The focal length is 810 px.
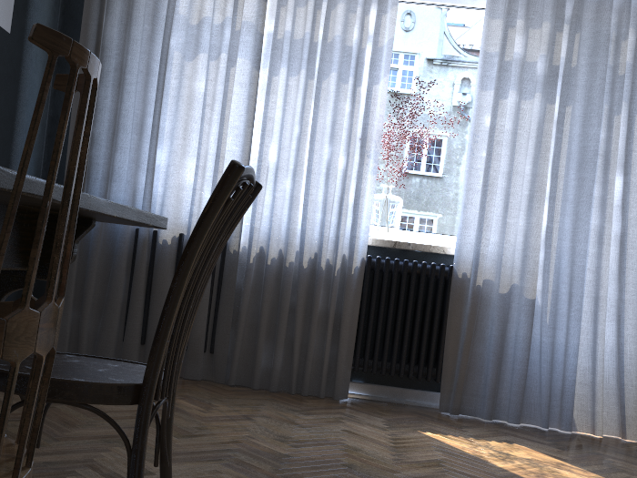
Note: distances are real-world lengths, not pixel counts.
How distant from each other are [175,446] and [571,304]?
7.21 ft

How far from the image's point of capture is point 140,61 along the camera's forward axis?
13.6 feet

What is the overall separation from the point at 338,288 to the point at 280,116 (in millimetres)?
920

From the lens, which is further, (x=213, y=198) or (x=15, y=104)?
(x=15, y=104)

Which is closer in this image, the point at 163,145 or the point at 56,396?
the point at 56,396

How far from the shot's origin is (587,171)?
4.01 m

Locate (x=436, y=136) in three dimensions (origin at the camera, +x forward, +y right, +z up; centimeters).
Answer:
(448, 64, 56)

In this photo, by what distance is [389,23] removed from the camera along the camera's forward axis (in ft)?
13.5

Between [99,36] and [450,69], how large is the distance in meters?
1.88

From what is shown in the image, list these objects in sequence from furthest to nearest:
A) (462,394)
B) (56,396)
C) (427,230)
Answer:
1. (427,230)
2. (462,394)
3. (56,396)

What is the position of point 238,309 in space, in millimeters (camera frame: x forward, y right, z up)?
(4093, -407, -358)

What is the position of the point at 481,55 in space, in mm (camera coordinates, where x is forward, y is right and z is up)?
(4109, 808, 906)

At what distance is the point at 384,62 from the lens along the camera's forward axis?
4.11 metres

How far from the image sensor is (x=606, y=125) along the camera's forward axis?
4.04 meters

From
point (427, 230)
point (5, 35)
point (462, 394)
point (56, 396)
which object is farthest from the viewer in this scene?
point (427, 230)

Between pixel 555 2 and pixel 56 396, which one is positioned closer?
pixel 56 396

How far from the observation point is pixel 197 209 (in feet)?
13.5

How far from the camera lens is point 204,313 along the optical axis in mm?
4066

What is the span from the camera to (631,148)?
13.1 ft

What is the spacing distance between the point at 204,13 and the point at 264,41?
1.17ft

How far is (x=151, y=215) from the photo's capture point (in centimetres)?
182

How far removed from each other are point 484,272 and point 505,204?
0.35m

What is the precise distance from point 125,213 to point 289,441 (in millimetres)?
1578
